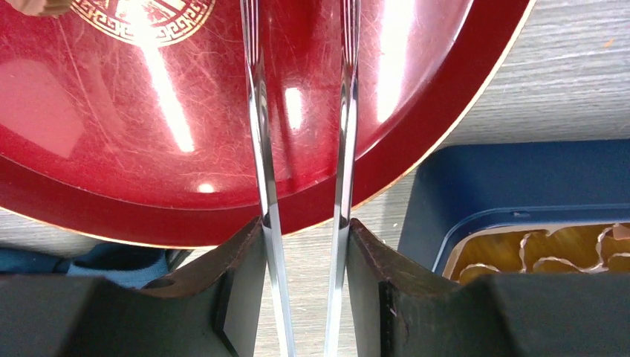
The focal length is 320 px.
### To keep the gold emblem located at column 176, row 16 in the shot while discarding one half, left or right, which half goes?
Right.

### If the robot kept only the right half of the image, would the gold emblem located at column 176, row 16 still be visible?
No.

